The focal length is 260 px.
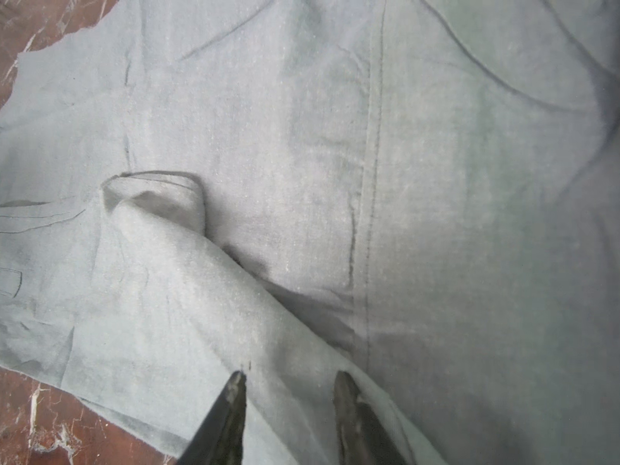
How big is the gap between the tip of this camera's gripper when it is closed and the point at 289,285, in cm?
5.3

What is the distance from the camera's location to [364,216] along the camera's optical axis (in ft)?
0.425

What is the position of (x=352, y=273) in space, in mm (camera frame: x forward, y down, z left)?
(131, 19, -20)

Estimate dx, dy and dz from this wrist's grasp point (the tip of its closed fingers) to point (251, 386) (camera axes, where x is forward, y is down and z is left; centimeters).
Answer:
(2.8, 1.8, 1.8)

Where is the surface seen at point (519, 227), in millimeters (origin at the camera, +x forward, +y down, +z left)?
(110, -2, -81)

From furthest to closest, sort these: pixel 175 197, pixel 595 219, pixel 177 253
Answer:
1. pixel 175 197
2. pixel 177 253
3. pixel 595 219

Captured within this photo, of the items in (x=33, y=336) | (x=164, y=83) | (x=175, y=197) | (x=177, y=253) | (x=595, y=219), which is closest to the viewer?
(x=595, y=219)

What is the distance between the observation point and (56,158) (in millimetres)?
261

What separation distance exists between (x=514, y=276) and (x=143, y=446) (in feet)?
0.794

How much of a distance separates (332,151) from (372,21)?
0.067 meters

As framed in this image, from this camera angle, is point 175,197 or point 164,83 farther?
point 164,83

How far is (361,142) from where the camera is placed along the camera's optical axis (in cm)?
13.4

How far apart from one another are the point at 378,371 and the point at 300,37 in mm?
177

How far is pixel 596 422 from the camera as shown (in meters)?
0.101

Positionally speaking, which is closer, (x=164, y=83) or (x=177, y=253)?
(x=177, y=253)

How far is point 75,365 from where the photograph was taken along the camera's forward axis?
208 mm

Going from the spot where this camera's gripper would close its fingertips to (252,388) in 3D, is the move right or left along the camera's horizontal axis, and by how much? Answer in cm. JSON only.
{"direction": "left", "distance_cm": 1.8}

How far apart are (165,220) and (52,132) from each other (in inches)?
10.01

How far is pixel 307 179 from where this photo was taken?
14.2cm

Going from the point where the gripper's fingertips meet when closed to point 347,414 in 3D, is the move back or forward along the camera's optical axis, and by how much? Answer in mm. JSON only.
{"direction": "back", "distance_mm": 18}

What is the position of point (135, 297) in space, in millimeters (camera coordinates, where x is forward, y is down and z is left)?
(181, 45, 129)

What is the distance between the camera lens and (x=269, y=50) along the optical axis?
16.4 centimetres

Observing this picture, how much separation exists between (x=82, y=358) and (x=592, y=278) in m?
0.324

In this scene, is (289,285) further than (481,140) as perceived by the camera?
Yes

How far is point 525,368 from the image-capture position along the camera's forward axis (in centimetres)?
10.7

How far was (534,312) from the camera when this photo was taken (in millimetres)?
108

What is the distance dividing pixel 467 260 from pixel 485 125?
0.054 m
